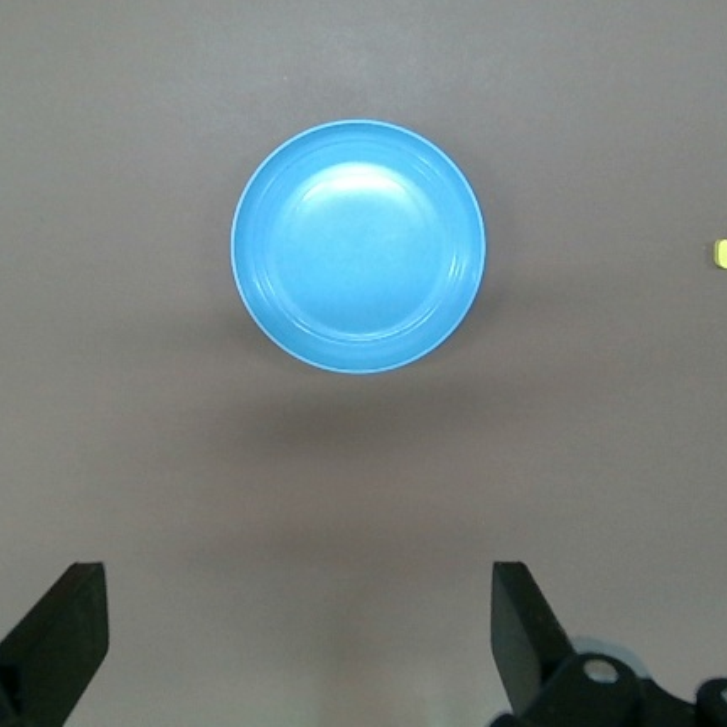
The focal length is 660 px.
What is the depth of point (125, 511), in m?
0.59
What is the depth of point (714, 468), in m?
0.57
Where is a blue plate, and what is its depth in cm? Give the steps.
Position in the image: (358, 225)
Endpoints: (231, 246), (484, 246)
Apparent size = 484 - 231 = 253 px
Actual size ≈ 19.6 cm
Distance from the camera = focal length · actual size / apparent size = 660 · 19.6 / 253 = 51.1 cm
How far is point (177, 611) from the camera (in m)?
0.61
